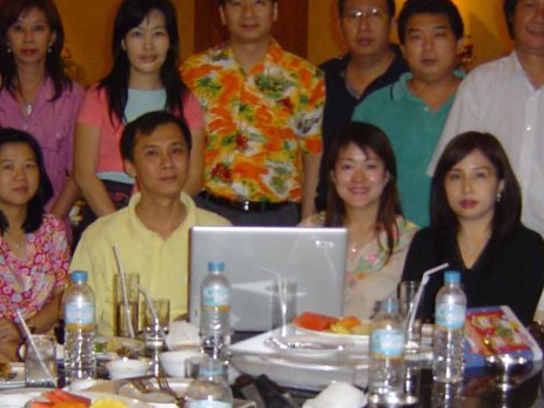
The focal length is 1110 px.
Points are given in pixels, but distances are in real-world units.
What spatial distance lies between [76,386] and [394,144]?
6.52 ft

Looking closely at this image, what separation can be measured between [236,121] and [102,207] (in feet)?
1.84

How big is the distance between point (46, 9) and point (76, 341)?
1.77 metres

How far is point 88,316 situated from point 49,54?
174cm

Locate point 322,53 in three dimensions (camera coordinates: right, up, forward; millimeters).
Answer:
(480, 1418, 10639)

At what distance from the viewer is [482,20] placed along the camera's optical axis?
9943 mm

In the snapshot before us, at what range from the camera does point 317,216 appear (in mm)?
3323

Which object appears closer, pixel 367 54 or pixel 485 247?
pixel 485 247

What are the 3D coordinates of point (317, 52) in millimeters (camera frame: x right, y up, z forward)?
(436, 1432, 10664)

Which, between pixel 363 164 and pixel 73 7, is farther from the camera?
pixel 73 7

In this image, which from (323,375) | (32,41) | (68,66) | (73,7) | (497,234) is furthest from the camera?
(73,7)

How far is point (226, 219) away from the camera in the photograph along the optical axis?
3.61 meters

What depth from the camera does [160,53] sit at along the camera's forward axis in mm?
3712

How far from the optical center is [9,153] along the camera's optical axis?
3.19 m

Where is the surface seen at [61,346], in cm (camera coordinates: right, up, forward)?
(-46, -31, 243)

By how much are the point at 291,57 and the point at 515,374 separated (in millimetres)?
1846

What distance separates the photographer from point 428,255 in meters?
3.01

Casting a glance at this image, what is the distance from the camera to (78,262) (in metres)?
3.13

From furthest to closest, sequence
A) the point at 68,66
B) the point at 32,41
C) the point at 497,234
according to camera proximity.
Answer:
the point at 68,66
the point at 32,41
the point at 497,234

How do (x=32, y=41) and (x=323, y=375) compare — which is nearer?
(x=323, y=375)

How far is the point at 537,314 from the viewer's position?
3016 mm

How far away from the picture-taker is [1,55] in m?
3.77

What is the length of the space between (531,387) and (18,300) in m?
1.51
